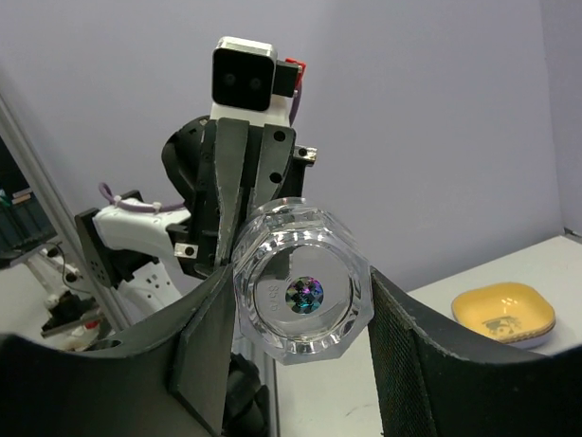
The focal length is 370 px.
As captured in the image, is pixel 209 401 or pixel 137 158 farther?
pixel 137 158

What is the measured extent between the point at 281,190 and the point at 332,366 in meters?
0.555

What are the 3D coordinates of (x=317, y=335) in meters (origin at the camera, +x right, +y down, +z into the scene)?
(0.009, 0.041, 0.131)

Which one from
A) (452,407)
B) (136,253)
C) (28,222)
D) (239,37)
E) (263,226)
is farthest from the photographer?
(28,222)

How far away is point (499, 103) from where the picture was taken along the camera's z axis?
771 millimetres

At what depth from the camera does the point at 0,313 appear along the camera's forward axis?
6.318ft

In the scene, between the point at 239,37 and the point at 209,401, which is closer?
the point at 209,401

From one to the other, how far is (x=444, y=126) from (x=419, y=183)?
12.9 cm

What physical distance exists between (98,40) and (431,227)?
30.48 inches

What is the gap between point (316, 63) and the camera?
2.362 ft

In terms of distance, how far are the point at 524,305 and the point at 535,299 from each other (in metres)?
0.021

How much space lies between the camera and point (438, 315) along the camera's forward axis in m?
0.094

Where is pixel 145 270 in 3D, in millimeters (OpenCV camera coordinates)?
(-209, 75, 541)

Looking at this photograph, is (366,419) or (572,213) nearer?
(366,419)

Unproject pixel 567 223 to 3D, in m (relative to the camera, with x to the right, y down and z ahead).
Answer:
(0.655, 0.011, 0.854)

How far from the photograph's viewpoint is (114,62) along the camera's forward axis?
0.696 meters

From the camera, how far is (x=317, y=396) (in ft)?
2.123

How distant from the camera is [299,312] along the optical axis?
131mm

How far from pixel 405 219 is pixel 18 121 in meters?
0.808

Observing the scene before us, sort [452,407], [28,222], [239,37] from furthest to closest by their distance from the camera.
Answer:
[28,222]
[239,37]
[452,407]

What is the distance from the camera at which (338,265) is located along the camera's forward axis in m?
0.127

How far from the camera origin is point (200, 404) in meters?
0.096

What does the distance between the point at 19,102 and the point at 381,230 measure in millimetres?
767
